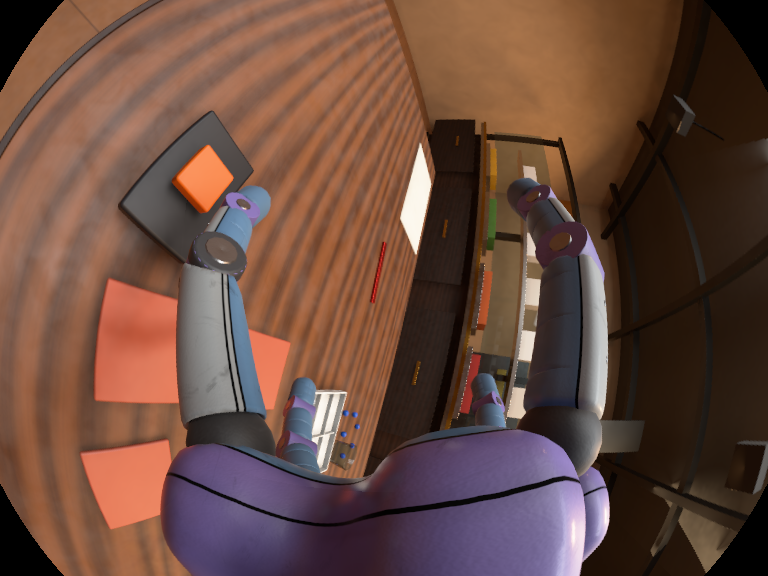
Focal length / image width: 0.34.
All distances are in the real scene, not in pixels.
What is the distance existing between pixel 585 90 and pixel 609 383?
186.86 inches

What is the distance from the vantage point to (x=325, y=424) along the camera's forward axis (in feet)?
1.559

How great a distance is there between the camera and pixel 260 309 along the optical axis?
0.312 meters

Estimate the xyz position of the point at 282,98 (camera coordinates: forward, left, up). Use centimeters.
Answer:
(26.9, 13.8, 25.8)

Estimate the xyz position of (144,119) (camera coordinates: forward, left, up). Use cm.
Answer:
(12.2, 21.1, 14.9)

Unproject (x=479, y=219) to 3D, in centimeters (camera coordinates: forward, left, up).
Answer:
(260.7, -103.0, 73.9)

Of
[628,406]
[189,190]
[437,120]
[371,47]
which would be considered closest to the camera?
[189,190]

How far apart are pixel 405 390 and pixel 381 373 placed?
1.740 metres

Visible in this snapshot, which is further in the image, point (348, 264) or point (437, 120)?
point (437, 120)

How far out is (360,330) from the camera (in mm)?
607

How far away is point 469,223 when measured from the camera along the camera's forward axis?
9.346 ft

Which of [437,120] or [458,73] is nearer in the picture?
[458,73]

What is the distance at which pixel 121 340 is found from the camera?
13.8 centimetres

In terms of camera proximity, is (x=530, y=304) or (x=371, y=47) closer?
(x=371, y=47)

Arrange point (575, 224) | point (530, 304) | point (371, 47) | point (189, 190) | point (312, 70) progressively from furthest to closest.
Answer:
point (530, 304)
point (371, 47)
point (312, 70)
point (189, 190)
point (575, 224)

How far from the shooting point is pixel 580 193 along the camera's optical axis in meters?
4.096

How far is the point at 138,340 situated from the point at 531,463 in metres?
0.272

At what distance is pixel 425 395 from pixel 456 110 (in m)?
4.198

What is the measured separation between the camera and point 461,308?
254.0 centimetres

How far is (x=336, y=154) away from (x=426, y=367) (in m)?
2.259

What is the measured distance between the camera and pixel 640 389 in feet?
7.567

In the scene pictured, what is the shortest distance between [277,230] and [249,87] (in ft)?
0.643

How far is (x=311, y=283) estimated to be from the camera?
0.410 meters
